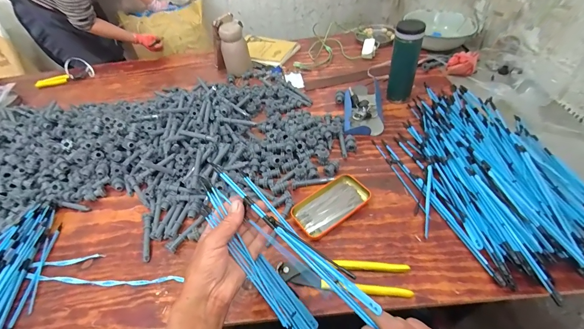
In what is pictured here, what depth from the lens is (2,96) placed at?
3.365 feet

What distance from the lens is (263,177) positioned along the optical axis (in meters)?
0.603

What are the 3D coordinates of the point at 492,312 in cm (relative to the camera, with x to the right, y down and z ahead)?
(67.8, 50.1, 98.1)

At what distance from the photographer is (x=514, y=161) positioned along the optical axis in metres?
0.522

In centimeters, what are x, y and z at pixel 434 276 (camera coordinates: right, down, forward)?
(22.3, 17.5, 45.3)

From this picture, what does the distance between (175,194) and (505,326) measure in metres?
1.096

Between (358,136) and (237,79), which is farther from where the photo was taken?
(237,79)

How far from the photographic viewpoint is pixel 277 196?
0.580 meters

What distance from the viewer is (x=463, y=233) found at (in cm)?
48.8

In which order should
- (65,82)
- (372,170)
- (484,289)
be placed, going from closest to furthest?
(484,289)
(372,170)
(65,82)

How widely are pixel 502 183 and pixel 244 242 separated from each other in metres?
0.448

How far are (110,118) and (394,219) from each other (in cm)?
69.6

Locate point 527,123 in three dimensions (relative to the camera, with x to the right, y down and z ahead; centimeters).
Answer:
(53.6, -9.2, 65.8)

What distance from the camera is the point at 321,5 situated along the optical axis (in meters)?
1.976

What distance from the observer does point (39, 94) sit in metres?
1.035

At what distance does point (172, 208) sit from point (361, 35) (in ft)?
2.920

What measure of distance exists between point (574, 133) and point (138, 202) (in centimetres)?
96.5

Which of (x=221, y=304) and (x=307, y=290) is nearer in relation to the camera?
(x=221, y=304)

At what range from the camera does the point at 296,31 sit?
6.702ft

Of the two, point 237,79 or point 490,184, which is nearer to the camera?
point 490,184

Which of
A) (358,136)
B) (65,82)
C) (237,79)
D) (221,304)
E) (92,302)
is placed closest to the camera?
(221,304)

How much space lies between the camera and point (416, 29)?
640mm
